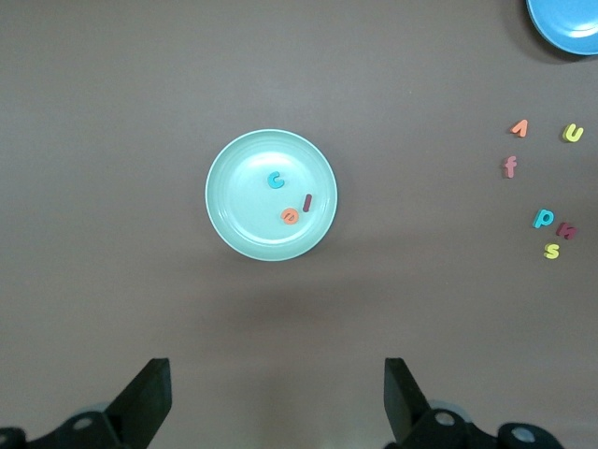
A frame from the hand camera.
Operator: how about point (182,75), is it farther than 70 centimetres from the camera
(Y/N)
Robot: N.
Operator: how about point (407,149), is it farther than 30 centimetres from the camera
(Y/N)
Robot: Y.
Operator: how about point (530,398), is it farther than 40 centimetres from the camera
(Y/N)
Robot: Y.
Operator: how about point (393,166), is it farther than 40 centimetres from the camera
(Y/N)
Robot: Y.
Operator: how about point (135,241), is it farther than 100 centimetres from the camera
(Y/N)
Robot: N.
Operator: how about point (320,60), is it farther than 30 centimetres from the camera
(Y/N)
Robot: Y.
